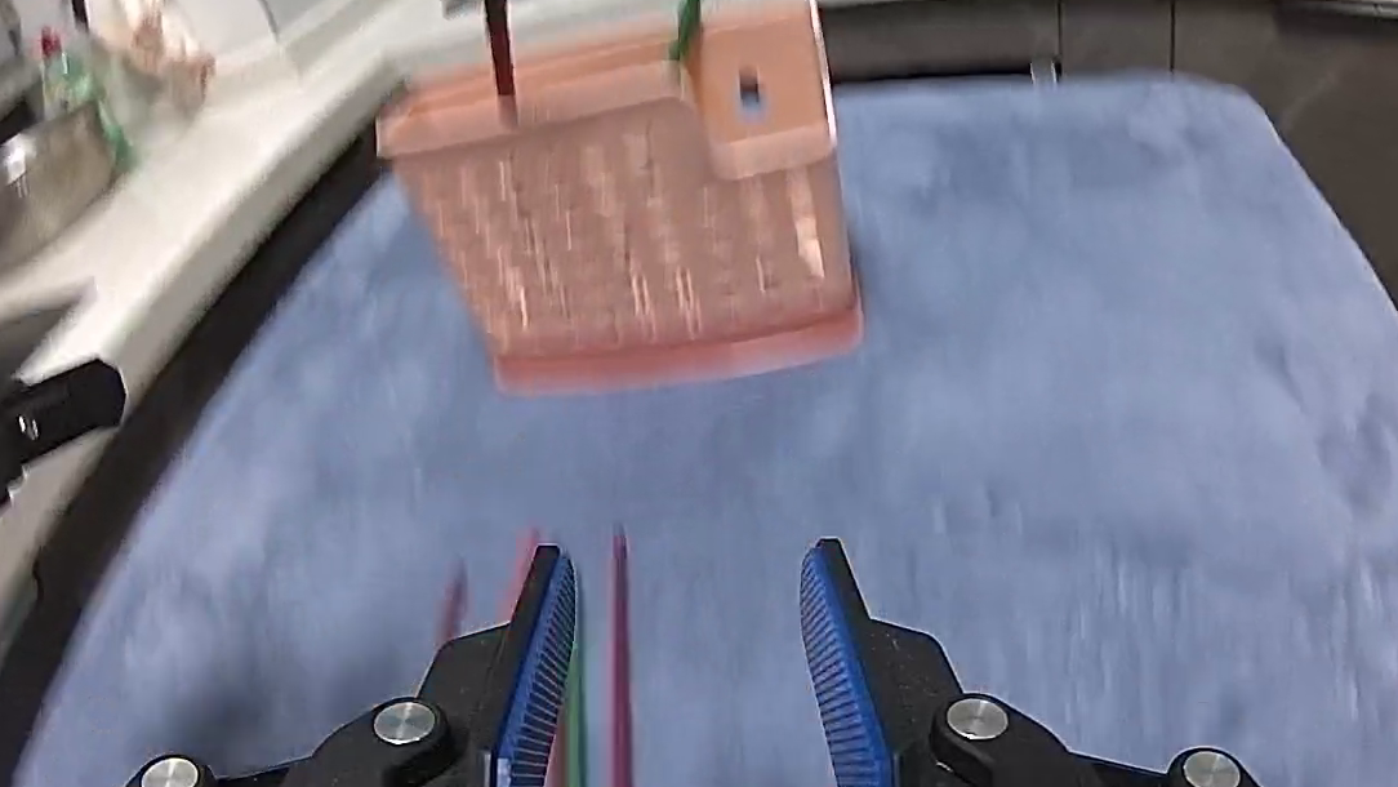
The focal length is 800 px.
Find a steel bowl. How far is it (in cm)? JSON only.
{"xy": [53, 172], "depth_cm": 63.8}
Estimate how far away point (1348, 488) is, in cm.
23.6
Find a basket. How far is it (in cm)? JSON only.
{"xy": [649, 225], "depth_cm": 32.1}
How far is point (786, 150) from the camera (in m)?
0.297
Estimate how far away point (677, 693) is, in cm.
26.4
